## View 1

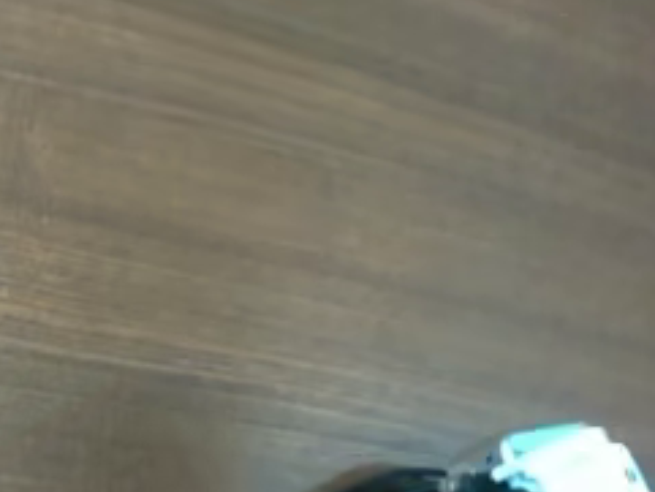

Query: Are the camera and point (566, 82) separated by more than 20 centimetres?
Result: Yes.
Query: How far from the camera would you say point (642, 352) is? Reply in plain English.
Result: Its depth is about 46.5 centimetres.
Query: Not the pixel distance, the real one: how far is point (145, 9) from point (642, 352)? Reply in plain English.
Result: ~28.9 centimetres
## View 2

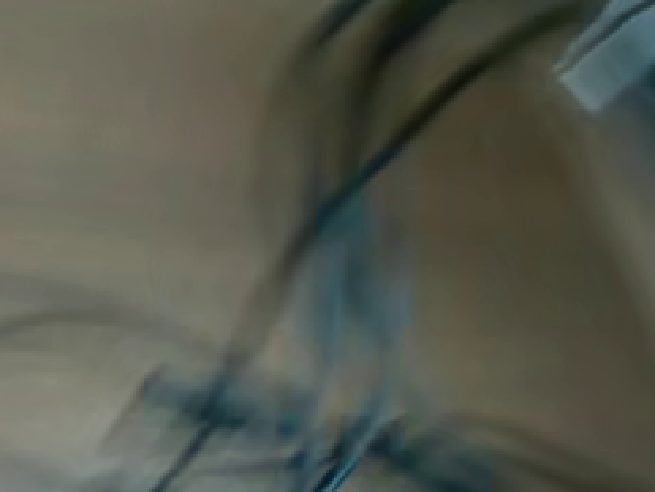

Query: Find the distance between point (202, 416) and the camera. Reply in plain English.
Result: About 46.7 centimetres.
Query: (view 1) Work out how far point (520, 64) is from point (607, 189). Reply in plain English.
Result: Looks like 7.8 centimetres.
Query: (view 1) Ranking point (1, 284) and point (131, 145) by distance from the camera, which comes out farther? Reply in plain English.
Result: point (131, 145)
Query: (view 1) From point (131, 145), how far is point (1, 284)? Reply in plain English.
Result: About 8.0 centimetres, straight-line.
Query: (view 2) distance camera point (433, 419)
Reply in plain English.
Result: It's about 61.1 centimetres away.
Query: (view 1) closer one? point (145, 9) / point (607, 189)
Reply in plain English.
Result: Point (145, 9).
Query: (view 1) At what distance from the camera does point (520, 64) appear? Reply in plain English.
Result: 48.2 centimetres or so.
